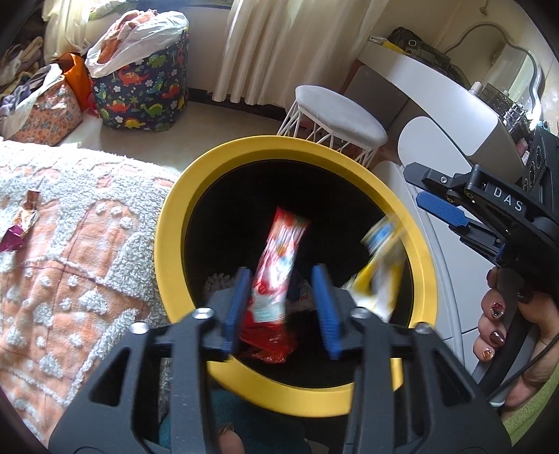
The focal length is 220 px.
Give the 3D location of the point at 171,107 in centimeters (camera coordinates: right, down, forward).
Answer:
(-52.7, -56.0, 84.5)

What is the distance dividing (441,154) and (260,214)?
47.5cm

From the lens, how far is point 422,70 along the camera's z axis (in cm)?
44.2

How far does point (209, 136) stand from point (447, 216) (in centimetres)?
106.2

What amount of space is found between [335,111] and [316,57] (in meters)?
0.53

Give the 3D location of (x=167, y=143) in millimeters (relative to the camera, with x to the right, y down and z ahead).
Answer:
(-527, -374, 870)

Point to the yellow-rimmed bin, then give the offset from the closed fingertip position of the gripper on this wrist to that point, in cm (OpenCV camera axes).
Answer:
(168,224), offset (-7.2, -3.3, -0.3)

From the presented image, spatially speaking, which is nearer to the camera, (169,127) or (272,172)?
(272,172)

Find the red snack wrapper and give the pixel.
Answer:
(276,275)

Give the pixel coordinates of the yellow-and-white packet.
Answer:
(379, 266)

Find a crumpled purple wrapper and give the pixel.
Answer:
(20, 224)

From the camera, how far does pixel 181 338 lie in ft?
0.20

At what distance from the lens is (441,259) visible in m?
0.37

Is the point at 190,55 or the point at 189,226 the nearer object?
the point at 189,226

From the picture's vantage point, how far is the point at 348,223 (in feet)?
0.90

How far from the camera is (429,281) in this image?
179mm

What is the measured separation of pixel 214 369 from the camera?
86 millimetres

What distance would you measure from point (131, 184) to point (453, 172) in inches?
22.90

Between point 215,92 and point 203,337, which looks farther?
point 215,92

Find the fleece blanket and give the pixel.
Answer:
(77, 224)

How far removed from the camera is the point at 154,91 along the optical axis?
0.69m

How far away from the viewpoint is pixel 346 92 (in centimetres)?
102.0
